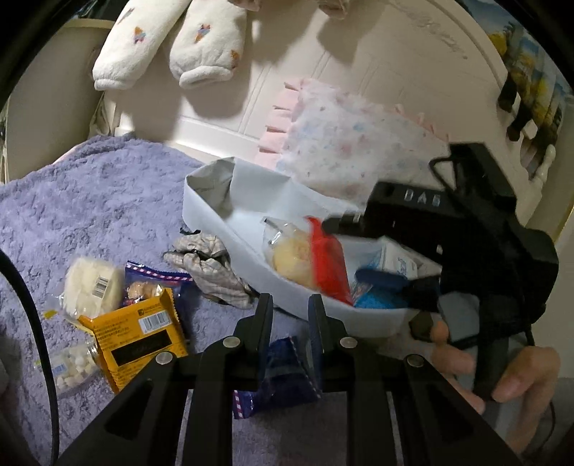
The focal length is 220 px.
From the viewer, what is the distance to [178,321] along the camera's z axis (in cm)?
18.6

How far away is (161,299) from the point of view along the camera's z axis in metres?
0.176

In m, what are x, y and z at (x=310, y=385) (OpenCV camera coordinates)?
(0.019, 0.146, 0.193)

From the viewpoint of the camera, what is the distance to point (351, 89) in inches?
15.38

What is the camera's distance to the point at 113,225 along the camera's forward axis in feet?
0.814

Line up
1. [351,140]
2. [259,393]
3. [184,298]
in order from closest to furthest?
[259,393] < [184,298] < [351,140]

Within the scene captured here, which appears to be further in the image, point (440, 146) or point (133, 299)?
point (440, 146)

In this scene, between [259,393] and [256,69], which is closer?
[259,393]

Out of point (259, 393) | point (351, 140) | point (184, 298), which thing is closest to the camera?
point (259, 393)

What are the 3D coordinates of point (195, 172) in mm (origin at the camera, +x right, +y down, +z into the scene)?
(-126, -94, 261)

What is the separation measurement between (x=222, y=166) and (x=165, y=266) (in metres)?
0.170

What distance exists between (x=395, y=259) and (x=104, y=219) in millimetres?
423

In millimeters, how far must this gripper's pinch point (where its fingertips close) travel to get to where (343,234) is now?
71

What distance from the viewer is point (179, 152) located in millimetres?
471

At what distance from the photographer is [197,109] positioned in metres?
0.434

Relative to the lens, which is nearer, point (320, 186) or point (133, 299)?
point (133, 299)

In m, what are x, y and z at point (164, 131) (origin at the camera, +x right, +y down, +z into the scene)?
(-0.343, -0.303, 0.465)

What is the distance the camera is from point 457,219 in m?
0.092

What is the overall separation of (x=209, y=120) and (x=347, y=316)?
517 mm

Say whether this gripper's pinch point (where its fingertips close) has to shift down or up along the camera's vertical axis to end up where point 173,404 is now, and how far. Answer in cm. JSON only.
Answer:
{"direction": "down", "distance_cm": 2.0}

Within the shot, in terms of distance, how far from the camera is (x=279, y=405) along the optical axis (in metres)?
0.170

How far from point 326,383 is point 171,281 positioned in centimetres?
20.1

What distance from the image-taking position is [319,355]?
7.6 cm

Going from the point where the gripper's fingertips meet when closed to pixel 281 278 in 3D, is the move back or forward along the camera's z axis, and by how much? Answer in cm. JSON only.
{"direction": "forward", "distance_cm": 7.2}

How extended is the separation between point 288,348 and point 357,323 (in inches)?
3.07

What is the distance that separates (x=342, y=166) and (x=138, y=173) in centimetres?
40.1

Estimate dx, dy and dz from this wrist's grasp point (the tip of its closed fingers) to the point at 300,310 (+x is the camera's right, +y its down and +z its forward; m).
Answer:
(0.010, 0.036, 0.096)
